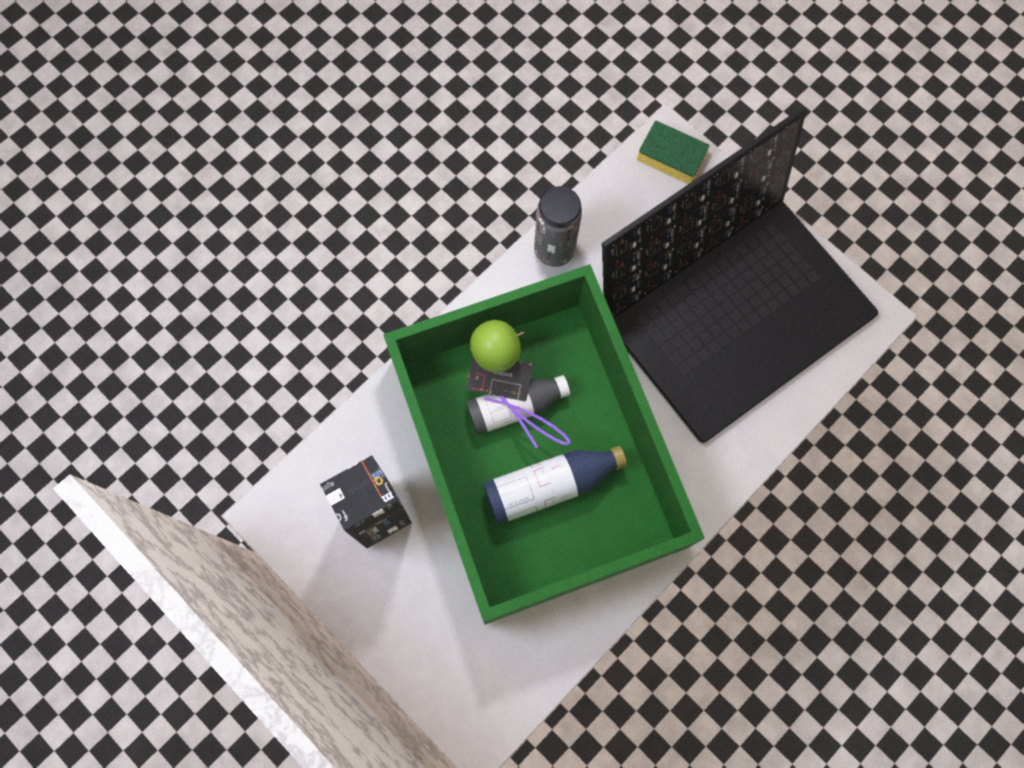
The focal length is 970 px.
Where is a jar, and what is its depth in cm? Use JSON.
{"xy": [557, 226], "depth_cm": 132.2}
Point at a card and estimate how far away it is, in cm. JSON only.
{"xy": [501, 381], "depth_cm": 134.6}
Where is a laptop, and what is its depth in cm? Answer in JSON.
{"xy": [729, 287], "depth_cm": 143.8}
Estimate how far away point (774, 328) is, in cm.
142.2
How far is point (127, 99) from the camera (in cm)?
230.1
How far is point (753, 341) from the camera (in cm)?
141.6
